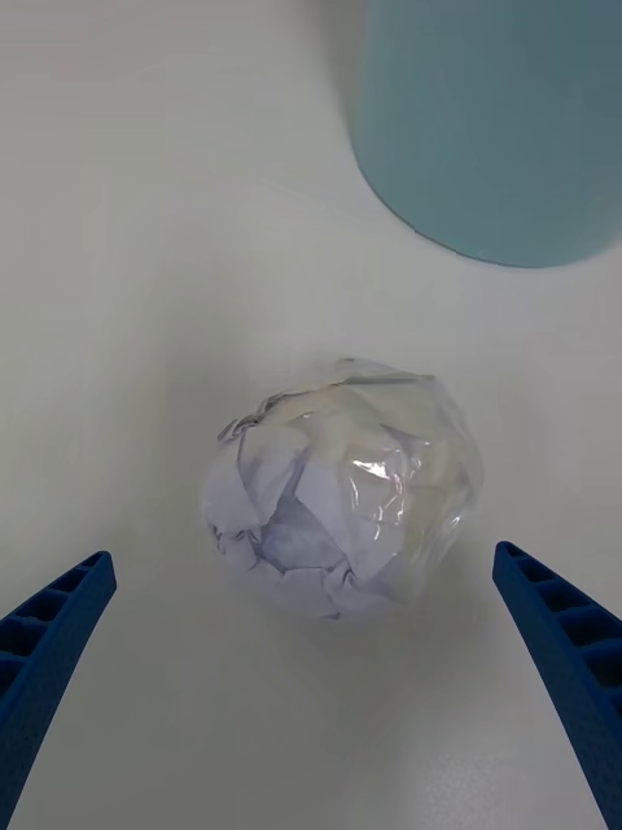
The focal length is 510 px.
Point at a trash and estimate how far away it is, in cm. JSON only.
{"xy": [344, 485], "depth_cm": 11.9}
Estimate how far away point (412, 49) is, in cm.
17.6
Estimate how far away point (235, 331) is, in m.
0.21
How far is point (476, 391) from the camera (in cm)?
20.4
